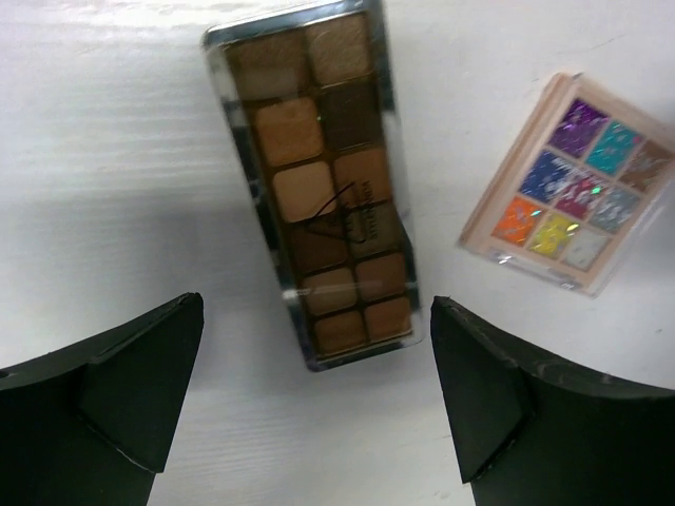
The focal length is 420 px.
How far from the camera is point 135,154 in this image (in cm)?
13.1

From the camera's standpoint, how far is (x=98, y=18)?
0.113m

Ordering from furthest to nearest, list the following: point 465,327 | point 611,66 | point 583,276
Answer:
point 583,276, point 611,66, point 465,327

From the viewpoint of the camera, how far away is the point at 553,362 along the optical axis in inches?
3.37

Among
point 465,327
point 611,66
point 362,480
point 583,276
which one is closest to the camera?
point 465,327

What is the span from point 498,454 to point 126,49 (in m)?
0.143

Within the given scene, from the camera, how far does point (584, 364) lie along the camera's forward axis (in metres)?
0.217

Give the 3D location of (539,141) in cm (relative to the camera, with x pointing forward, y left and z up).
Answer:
(14.8, -7.6, 4.2)

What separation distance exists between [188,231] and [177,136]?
33mm

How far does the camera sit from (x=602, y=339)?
0.211m

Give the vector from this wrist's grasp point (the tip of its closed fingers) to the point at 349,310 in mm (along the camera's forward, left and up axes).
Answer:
(18, -13, -5)

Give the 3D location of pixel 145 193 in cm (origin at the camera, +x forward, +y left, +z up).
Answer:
(13.7, 6.1, 2.1)

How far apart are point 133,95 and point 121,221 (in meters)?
0.042

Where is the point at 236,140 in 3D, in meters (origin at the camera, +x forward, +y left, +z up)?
(0.130, 0.029, 0.037)

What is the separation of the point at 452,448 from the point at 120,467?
0.191m

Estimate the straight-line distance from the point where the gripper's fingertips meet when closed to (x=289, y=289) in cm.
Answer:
1.5

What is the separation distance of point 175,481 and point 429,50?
222 millimetres

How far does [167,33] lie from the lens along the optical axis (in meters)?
0.117

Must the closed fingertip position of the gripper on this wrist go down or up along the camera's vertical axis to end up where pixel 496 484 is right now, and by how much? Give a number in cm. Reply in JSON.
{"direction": "down", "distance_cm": 3.3}

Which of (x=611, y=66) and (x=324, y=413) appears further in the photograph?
(x=324, y=413)

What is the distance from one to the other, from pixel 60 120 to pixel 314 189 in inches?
3.15

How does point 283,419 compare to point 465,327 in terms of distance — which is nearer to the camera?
point 465,327

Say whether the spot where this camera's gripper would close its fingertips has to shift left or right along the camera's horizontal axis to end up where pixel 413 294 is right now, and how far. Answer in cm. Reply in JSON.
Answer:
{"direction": "right", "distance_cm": 4.0}

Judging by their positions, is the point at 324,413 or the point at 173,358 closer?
the point at 173,358

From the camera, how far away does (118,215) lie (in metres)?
0.139

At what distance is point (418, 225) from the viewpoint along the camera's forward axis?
16.1cm

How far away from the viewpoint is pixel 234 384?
18.2cm
